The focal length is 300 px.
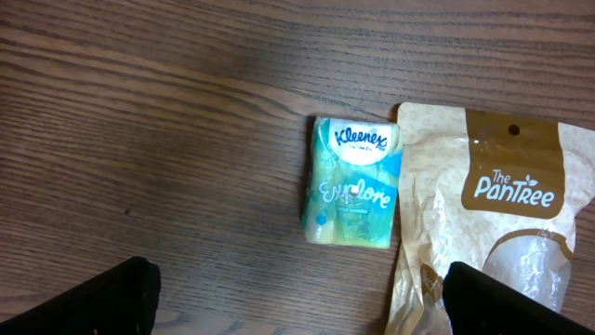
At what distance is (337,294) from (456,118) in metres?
0.143

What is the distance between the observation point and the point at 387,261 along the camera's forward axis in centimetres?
21.3

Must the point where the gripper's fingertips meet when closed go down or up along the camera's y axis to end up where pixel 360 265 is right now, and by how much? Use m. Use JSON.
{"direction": "down", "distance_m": 0.035}

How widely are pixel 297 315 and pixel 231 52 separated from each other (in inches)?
7.20

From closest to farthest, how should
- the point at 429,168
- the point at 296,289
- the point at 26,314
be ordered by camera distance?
the point at 26,314 < the point at 429,168 < the point at 296,289

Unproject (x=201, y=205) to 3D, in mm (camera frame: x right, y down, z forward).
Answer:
(-64, 24, 197)

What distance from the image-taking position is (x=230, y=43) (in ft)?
0.599

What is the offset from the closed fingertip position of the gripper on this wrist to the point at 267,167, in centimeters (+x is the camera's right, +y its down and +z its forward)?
(-1.9, -3.5, 10.1)

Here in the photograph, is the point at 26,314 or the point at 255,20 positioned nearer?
the point at 26,314

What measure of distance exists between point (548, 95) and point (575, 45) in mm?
36

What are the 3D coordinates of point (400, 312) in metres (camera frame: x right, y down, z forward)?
(0.071, 0.100, 0.210)

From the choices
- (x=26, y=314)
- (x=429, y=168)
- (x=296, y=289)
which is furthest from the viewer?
(x=296, y=289)

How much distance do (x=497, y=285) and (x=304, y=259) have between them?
0.145 meters

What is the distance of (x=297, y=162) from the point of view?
197mm

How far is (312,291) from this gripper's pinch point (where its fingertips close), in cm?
12.9

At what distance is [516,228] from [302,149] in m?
0.145

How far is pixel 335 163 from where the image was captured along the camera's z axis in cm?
17.0

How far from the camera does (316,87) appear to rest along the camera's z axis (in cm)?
19.0

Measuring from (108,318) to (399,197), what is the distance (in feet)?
0.518

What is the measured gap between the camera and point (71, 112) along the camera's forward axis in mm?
182

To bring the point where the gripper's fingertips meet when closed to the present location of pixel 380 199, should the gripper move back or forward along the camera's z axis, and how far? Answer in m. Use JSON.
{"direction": "forward", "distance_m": 0.079}

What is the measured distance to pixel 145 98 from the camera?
184 mm

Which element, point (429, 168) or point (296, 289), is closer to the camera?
point (429, 168)

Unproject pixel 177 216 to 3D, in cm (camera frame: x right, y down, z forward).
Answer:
(-7.9, 3.1, 19.7)

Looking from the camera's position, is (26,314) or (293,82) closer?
(26,314)

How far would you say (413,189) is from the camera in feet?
0.596

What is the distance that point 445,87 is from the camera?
0.645 feet
